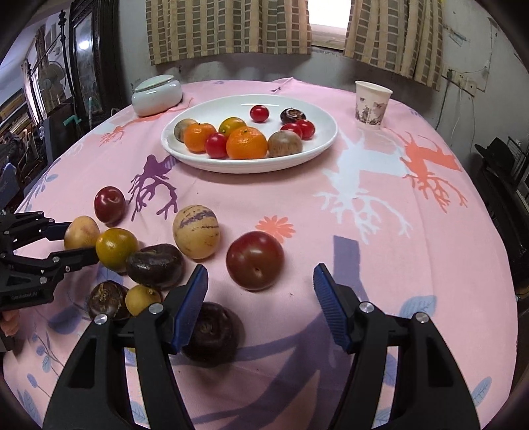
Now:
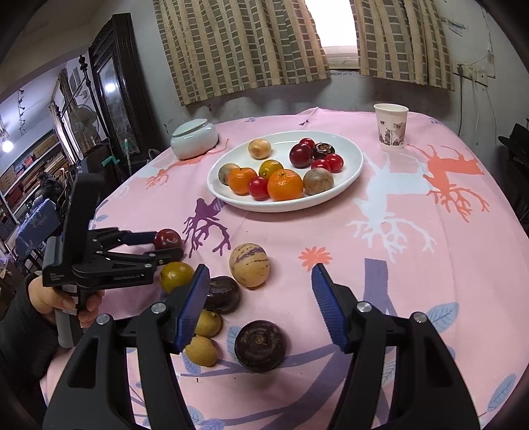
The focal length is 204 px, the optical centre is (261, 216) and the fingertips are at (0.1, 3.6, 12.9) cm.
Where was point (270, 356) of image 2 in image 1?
[219, 348]
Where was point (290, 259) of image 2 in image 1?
[246, 228]
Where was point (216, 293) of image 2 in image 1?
[153, 265]
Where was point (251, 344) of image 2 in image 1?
[196, 333]
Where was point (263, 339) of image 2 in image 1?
[210, 327]
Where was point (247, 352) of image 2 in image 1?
[190, 342]
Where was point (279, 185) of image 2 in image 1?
[240, 143]
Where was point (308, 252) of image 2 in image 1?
[267, 221]
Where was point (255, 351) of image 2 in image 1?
[200, 342]
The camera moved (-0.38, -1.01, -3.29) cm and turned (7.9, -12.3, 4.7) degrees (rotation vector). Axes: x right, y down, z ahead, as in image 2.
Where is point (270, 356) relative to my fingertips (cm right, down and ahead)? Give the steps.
Same point in image 1: (219, 348)
Lens distortion: too large to triangulate
Estimated depth ≈ 12.1 cm
Right of the camera ≈ 0.6 cm
Down from the camera ≈ 10.0 cm
Offset = (right, down, depth) - fingertips = (0.6, 10.0, 12.1) - (0.1, 3.6, 12.9) = (0.5, 6.4, -0.8) cm
Would closing now pinch that exact spot? no
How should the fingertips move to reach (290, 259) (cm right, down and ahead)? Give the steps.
Same point in image 1: (246, 228)
Lens distortion: small
Without the rotation = (246, 228) rotated by (-7.9, 12.3, -4.7) degrees = (292, 256)
Shift in y = 256 - 259 = -3 px, too small to triangulate
Estimated depth ≈ 20.5 cm
Right of the camera = (x - centre x) × depth / focal length = (290 - 261) × 20.5 / 204 = 2.9 cm
Down from the camera = (y - centre y) × depth / focal length = (259 - 216) × 20.5 / 204 = 4.3 cm
Offset = (right, down, depth) - fingertips = (2.9, 4.3, 20.5) - (0.1, 3.6, 12.9) = (2.8, 0.7, 7.6) cm
Would closing now pinch that exact spot? no
